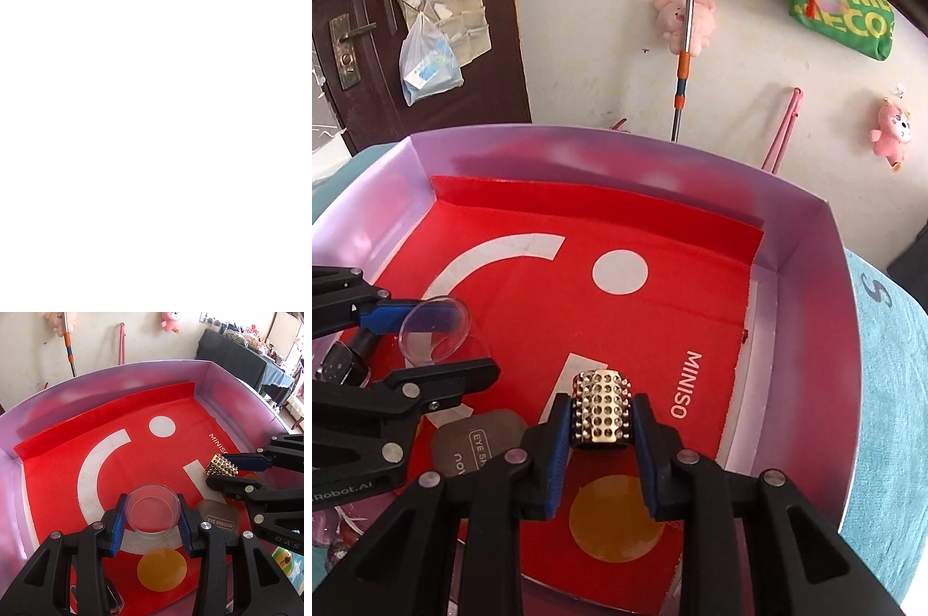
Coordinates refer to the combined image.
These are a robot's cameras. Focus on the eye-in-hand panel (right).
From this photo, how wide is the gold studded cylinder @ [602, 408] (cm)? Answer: Just about 2.3 cm.
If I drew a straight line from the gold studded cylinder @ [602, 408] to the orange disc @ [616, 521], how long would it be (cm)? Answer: I get 4.6 cm.
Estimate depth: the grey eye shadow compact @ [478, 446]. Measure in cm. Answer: About 10.7 cm from the camera.
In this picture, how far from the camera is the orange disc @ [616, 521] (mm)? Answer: Depth: 92 mm.
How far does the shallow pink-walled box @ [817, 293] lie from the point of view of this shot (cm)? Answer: Depth: 10.8 cm.
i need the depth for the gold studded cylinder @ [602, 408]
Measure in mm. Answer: Looks like 107 mm.
